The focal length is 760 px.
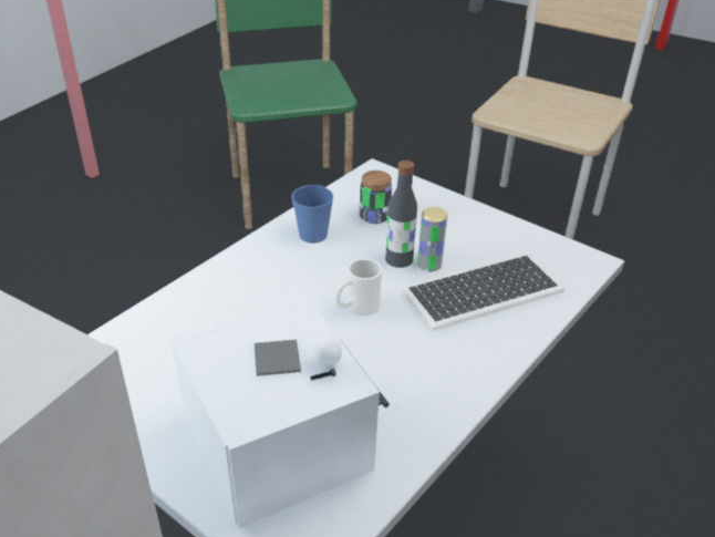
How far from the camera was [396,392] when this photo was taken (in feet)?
4.36

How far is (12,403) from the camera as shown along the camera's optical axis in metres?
0.30

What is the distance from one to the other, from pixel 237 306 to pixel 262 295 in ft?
0.19

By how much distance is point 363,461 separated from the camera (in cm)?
116.5

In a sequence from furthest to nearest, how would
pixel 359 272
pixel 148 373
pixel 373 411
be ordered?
pixel 359 272, pixel 148 373, pixel 373 411

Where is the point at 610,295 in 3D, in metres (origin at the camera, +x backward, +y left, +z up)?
(-2.581, -0.845, -0.089)

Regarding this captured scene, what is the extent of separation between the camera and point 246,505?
3.550 ft

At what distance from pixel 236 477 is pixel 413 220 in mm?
701

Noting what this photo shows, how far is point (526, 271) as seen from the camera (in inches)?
62.45

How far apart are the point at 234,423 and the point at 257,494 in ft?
0.41

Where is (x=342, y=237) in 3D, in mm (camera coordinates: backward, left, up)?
(-1698, 33, 69)

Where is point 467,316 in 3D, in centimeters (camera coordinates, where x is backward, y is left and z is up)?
(-147.6, -21.2, -9.2)

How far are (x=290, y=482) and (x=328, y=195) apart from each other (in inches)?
28.97

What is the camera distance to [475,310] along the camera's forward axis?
1.49 metres

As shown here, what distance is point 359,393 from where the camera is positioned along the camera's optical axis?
42.62 inches

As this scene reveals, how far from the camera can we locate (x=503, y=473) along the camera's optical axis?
6.507ft

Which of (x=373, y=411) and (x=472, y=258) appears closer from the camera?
(x=373, y=411)

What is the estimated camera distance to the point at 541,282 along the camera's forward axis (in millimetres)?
1558

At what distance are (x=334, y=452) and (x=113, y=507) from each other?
2.543ft

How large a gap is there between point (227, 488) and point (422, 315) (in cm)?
55.5

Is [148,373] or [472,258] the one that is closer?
[148,373]

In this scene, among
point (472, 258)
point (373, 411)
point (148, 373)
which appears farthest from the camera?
point (472, 258)

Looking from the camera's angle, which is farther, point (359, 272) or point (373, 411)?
point (359, 272)
